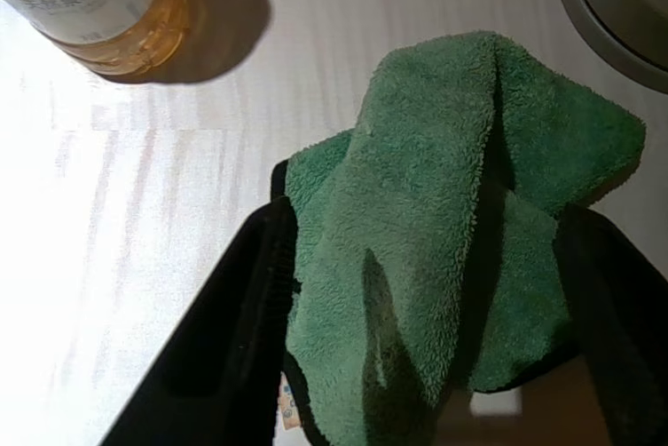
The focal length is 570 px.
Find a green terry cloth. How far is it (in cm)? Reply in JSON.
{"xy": [421, 269], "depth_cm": 18.1}
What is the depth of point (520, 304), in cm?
23.8
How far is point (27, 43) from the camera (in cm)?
29.3
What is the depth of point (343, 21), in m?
0.29
